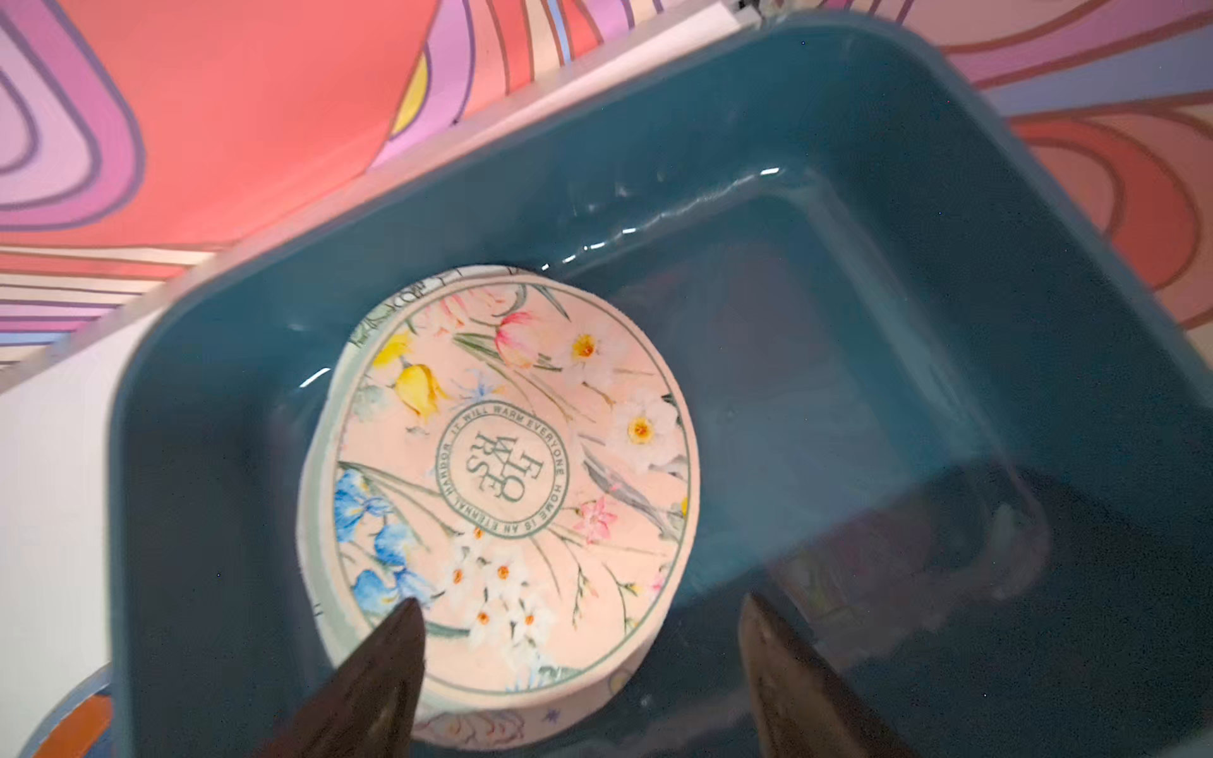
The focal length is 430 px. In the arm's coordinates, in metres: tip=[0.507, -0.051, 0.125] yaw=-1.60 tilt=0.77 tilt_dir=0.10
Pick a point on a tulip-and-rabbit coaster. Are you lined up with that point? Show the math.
Tulip-and-rabbit coaster: pixel (499, 491)
Spot straight below the gripper: (615, 573)
Error right in the image ~ -0.054 m
Error up in the image ~ 0.031 m
Image right, in the arm's axes = (cos(yaw), sin(yaw)) = (cos(-1.60), sin(-1.60)) = (-0.029, -1.000)
Image up, in the arm's axes = (-sin(yaw), cos(yaw)) = (1.000, -0.029)
Move = error right * image right + error up * image up = -0.054 * (-0.029, -1.000) + 0.031 * (1.000, -0.029) = (0.033, 0.053) m
Goal = tip + move = (0.507, -0.051) + (0.033, 0.053) = (0.540, 0.002) m
Length of the move = sqrt(0.033**2 + 0.053**2) = 0.062 m
Lined up (within 0.02 m)? 0.062 >= 0.02, so no
